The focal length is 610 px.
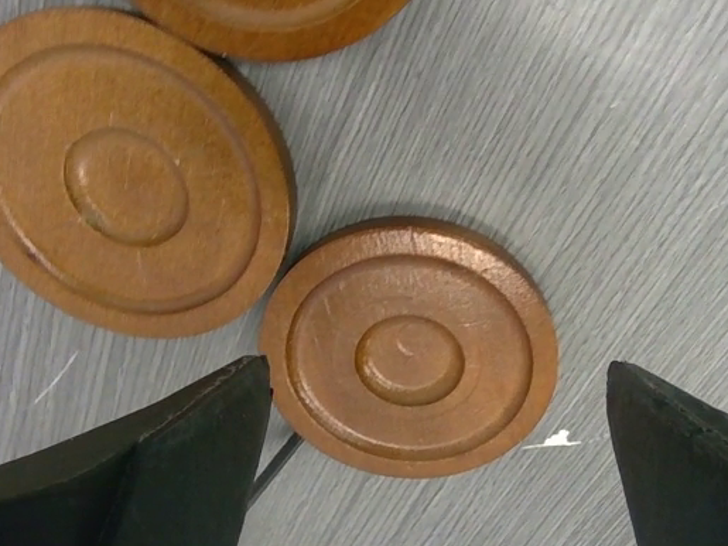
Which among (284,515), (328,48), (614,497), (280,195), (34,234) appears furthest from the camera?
(284,515)

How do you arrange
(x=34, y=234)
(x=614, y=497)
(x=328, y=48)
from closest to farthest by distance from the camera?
(x=328, y=48) < (x=34, y=234) < (x=614, y=497)

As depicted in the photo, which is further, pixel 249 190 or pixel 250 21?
pixel 249 190

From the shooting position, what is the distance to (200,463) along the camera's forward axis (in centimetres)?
11.0

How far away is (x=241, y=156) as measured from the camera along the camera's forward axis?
0.200m

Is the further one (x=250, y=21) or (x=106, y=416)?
(x=106, y=416)

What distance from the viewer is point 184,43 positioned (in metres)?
0.186

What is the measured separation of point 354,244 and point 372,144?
1.28 inches

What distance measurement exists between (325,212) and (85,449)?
132 mm

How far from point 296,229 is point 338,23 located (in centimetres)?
7.1

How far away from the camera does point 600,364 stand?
0.223m

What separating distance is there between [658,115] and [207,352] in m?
0.184

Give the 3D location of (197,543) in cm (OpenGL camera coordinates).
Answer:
(-2.9, -4.8, -11.0)

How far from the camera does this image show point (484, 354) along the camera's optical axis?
0.219 meters

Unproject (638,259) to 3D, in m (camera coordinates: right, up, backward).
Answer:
(0.096, 0.005, -0.203)

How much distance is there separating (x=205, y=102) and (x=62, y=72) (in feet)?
0.140

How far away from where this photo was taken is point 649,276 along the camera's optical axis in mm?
204

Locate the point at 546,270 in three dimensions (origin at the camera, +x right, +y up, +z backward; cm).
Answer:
(6.5, 0.1, -21.0)

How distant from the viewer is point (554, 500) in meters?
0.257

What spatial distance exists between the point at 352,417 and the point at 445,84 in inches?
5.08

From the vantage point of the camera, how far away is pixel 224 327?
0.789 feet

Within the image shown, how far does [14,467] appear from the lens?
0.089 m

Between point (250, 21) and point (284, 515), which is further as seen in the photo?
point (284, 515)
